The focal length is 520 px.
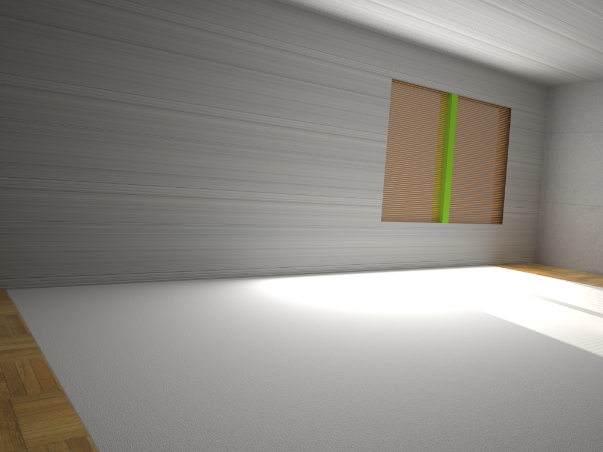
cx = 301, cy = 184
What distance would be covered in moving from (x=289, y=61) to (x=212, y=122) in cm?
123

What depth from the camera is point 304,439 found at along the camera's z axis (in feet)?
7.39

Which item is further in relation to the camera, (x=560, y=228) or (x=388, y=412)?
(x=560, y=228)

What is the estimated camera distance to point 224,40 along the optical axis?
5533mm

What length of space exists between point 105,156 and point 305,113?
2367 mm

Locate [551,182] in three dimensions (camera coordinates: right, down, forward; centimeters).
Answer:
(438, -3, 911)

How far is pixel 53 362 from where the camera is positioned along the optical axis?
9.52 feet

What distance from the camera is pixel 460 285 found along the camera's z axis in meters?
6.38

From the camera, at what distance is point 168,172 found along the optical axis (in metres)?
5.24

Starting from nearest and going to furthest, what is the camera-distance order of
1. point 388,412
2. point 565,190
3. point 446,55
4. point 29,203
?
1. point 388,412
2. point 29,203
3. point 446,55
4. point 565,190

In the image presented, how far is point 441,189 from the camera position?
7791mm

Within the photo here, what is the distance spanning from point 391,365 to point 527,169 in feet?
22.2

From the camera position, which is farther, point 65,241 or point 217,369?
point 65,241

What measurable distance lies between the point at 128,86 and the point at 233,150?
1278 mm

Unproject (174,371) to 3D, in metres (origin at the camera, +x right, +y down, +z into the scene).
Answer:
(-0.71, 1.05, 2.91)

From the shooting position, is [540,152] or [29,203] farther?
[540,152]

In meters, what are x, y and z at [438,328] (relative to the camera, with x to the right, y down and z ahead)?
(1.12, 1.18, 4.26)

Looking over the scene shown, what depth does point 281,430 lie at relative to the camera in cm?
232

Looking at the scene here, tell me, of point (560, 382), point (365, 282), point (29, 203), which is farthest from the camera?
point (365, 282)

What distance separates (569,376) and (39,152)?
4.45 metres

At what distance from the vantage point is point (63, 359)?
9.73 feet

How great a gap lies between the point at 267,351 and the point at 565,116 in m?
7.71

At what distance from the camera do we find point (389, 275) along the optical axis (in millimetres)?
6679
